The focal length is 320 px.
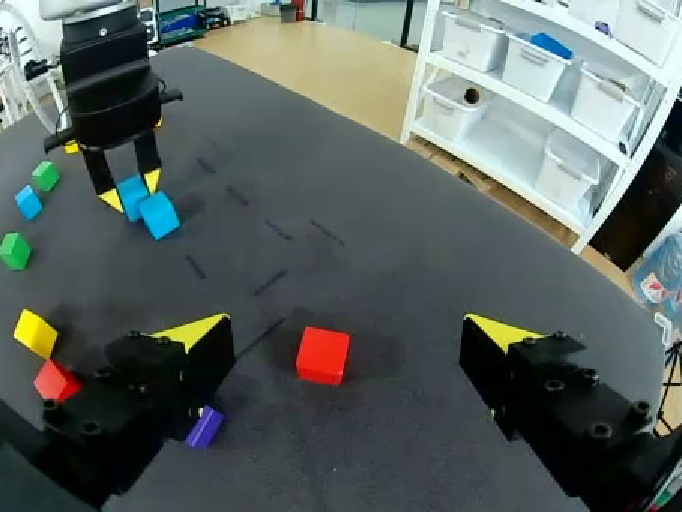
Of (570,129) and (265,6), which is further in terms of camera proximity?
(265,6)

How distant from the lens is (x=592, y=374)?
2.27 inches

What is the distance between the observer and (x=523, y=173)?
51.43 inches

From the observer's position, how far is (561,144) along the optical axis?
113.5cm

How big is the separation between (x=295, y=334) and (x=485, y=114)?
70.16 inches

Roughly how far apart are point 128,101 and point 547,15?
4.319 ft

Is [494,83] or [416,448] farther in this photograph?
[494,83]

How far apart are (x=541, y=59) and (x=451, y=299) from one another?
1187 mm

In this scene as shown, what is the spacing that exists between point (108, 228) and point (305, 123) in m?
0.294

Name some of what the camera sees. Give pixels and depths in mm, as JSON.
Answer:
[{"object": "red cube", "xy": [323, 355], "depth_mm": 201}]

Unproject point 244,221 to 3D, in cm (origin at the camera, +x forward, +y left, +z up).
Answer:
(30.3, 9.6, 3.2)

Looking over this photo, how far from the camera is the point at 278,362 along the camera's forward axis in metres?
0.224

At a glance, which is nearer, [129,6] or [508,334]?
[508,334]

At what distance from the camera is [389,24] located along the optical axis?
2603mm

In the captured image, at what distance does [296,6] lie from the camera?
2.918 meters

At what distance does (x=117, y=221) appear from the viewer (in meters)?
0.286

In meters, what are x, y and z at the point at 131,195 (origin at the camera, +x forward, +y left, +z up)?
(0.262, 0.209, 0.051)

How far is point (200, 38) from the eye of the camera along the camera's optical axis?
8.432 ft
